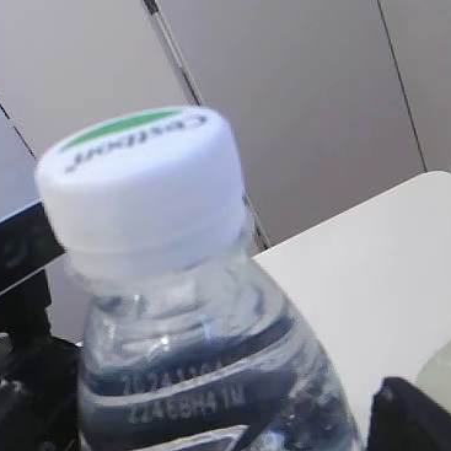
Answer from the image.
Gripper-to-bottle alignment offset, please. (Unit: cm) 0.5 cm right / 1.3 cm down.
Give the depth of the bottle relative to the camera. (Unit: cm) Roughly 12.7 cm.
